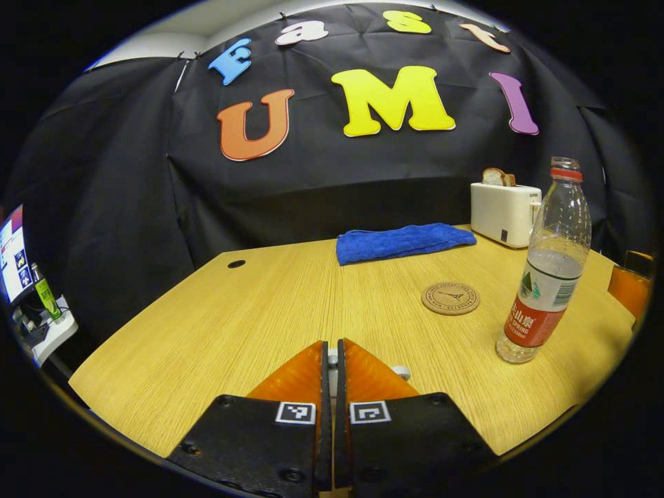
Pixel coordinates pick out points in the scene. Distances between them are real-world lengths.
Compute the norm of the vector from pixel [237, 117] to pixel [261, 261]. The distance separating pixel [237, 117] and pixel [261, 261] is roughly 62.8 cm.
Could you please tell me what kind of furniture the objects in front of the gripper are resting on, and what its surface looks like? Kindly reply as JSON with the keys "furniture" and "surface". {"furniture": "table", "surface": "light wood grain"}
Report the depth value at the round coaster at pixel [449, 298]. The round coaster at pixel [449, 298] is at a depth of 28.8 cm.
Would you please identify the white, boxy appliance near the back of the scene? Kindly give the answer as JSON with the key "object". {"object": "toaster"}
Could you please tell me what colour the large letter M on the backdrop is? The large letter M is yellow.
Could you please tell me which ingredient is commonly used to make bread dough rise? Yeast
